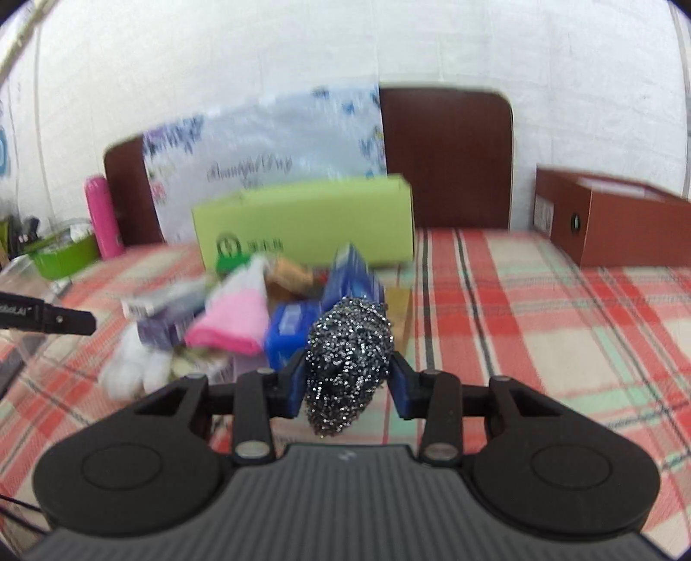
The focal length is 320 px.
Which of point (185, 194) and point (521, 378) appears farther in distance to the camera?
point (185, 194)

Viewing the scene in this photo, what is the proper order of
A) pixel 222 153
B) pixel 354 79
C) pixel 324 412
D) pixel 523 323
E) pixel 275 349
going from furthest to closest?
pixel 222 153 > pixel 354 79 > pixel 523 323 > pixel 275 349 > pixel 324 412

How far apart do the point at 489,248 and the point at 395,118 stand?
24.7 cm

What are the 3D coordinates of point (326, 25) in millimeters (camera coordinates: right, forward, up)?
(-33, 415, 428)

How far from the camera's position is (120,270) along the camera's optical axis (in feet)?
1.683

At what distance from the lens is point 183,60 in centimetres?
46.6

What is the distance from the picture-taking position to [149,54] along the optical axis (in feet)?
1.505

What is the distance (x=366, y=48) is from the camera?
42.7 cm

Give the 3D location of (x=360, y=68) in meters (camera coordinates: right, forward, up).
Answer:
(0.024, 0.446, 0.346)

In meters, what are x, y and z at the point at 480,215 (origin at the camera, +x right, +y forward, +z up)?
(0.226, 0.499, 0.108)

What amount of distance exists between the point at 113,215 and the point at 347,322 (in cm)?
72.0

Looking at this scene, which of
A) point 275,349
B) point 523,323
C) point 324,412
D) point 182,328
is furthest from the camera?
point 523,323

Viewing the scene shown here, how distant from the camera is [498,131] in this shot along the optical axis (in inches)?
17.10

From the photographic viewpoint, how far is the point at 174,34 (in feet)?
1.434

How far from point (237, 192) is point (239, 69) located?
0.237 metres

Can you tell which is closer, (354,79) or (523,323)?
(523,323)

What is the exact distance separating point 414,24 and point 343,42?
123 mm

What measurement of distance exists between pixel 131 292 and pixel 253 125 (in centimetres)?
34.3

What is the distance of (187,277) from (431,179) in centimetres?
41.0

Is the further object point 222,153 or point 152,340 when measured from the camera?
point 222,153

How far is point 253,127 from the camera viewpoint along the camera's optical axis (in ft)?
1.620

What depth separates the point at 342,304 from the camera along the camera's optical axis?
0.469 feet

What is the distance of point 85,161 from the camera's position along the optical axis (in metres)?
0.595
